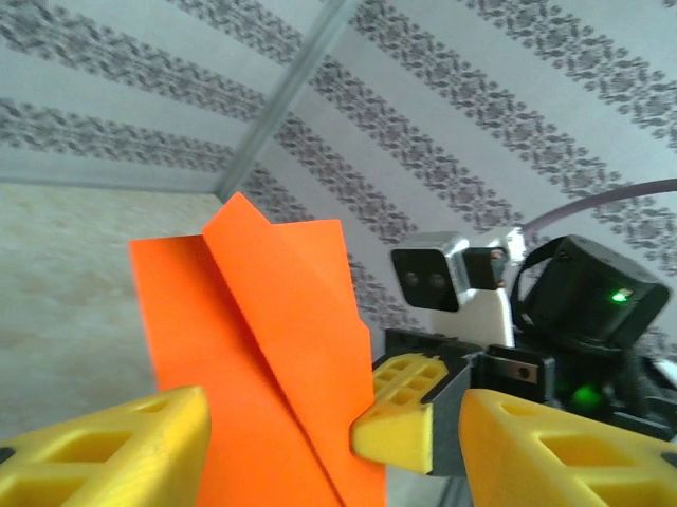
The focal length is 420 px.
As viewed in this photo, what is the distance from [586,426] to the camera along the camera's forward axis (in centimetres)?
7.3

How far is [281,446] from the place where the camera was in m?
0.174

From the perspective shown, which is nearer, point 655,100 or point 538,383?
point 538,383

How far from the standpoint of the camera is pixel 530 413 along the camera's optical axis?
0.256ft

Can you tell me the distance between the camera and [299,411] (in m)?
0.176

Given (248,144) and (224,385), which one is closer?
(224,385)

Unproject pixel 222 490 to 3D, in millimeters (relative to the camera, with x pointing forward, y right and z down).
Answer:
(159, -42, 90)

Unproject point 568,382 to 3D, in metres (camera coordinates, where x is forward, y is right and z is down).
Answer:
(0.280, 0.161, 0.086)

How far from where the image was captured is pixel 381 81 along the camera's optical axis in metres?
0.782

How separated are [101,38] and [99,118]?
122 mm

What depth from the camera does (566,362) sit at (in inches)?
10.72

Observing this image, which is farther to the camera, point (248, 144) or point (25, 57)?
point (248, 144)

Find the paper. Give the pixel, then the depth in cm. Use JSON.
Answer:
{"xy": [270, 359], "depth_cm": 16.8}

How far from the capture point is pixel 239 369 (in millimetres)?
165

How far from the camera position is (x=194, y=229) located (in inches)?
29.74

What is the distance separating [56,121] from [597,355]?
0.692 meters

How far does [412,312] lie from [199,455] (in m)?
0.730

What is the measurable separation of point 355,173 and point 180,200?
347mm
